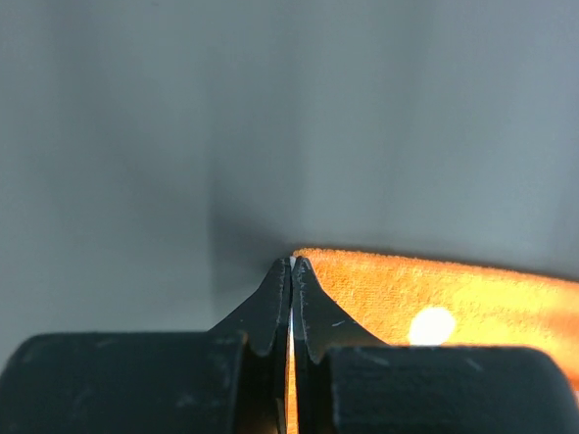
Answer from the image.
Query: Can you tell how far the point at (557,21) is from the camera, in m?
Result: 0.161 m.
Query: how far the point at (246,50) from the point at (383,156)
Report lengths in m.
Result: 0.065 m.
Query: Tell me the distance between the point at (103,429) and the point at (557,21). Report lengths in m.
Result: 0.209 m.
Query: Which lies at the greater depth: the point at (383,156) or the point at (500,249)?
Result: The point at (500,249).
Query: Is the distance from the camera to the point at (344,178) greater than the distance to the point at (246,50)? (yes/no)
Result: Yes.
